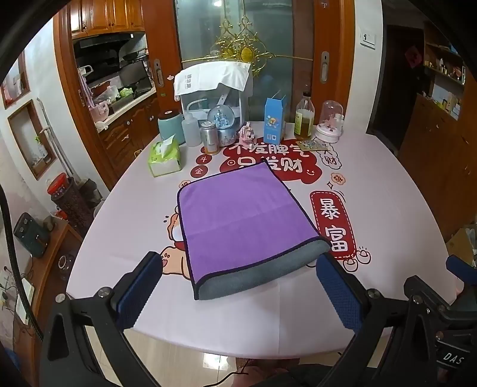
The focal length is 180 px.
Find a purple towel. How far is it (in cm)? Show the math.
Location: (238, 220)
Edge pixels: (184, 246), (304, 210)
Size in pixels = sqrt((304 - 184)^2 + (246 - 210)^2) = 125 px
True size ≈ 29.7 cm
Depth = focal length * true size / size in pixels = 180 * 29.7 / 125 = 42.8 cm
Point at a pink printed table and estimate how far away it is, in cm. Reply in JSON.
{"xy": [125, 226], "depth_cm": 43.4}
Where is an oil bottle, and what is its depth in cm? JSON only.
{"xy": [304, 118], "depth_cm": 61.0}
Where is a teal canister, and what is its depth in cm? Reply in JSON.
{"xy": [170, 126], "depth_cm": 62.5}
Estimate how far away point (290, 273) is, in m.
0.337
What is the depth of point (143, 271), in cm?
8.7
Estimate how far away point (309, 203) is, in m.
0.459
